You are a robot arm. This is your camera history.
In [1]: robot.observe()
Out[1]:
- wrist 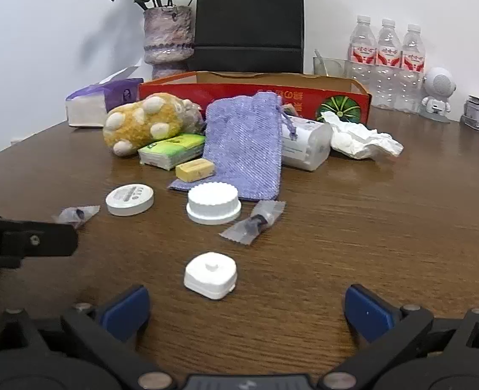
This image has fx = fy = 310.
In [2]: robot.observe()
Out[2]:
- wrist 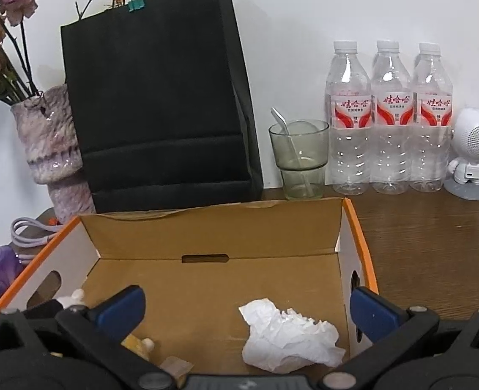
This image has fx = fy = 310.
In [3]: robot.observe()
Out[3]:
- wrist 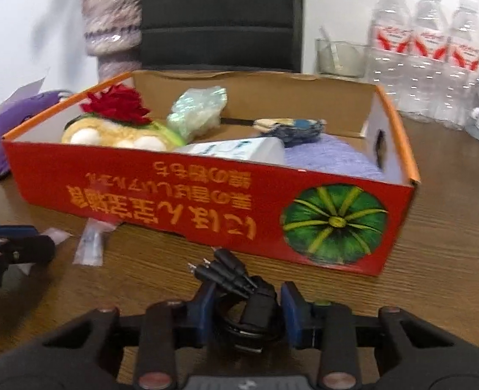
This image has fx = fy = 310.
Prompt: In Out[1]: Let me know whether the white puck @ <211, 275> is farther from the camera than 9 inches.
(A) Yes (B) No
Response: B

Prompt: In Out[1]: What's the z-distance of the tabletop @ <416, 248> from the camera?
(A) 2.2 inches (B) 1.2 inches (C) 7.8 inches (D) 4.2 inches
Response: C

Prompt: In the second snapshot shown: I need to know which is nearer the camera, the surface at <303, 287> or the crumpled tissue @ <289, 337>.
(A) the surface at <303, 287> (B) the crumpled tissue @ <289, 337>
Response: B

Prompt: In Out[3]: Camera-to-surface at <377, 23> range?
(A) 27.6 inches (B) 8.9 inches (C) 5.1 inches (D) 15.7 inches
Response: D

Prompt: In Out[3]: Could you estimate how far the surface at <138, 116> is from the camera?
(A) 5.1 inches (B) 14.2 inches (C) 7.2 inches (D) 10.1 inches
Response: D

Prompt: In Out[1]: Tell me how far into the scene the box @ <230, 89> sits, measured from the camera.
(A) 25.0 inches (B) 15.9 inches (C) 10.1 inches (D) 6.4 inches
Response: B

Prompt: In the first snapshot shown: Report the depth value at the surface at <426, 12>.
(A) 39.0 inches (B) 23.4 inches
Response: B

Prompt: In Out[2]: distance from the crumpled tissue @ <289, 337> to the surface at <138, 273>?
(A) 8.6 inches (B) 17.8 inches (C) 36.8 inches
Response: A

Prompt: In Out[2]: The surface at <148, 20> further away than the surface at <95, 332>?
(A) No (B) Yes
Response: B

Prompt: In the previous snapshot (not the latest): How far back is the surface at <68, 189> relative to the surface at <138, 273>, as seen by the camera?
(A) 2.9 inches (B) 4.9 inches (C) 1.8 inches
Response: B

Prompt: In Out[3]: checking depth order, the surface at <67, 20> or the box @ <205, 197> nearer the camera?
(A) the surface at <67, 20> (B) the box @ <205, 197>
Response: B

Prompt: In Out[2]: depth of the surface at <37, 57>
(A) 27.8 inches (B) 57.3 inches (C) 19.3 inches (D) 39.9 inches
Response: C

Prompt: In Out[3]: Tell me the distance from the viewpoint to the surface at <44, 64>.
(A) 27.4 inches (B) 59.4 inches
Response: A

